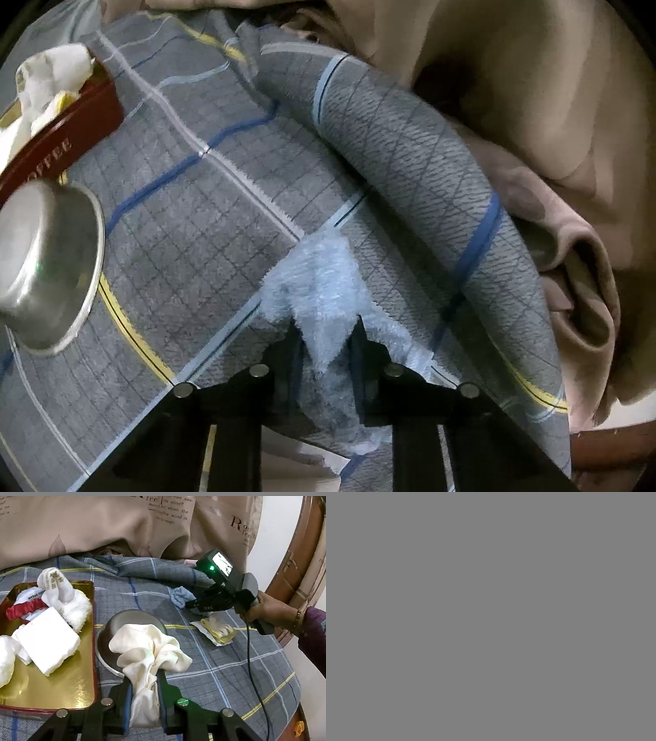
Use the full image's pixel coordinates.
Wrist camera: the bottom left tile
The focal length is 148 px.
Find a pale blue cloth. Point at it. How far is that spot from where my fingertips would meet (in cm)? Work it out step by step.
Where the fingertips would meet: at (144, 672), depth ≈ 13.1 cm
Pale blue cloth: at (181, 598), depth ≈ 35.0 cm
Forward = object depth − fingertip depth = 35.0 − 13.1 = 21.9 cm
Right of the fingertips ≈ 9.0 cm
Down from the fingertips ≈ -12.1 cm
Distance = √(forward² + right² + down²) = √(21.9² + 9.0² + (-12.1)²) = 26.6 cm
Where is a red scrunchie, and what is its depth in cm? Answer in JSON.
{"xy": [26, 609], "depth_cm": 18.3}
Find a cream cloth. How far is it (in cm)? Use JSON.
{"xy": [149, 650], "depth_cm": 12.3}
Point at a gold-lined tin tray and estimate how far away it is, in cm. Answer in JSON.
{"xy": [50, 691], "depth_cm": 15.3}
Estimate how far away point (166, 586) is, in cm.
39.5
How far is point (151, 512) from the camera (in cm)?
31.6
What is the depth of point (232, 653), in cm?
29.1
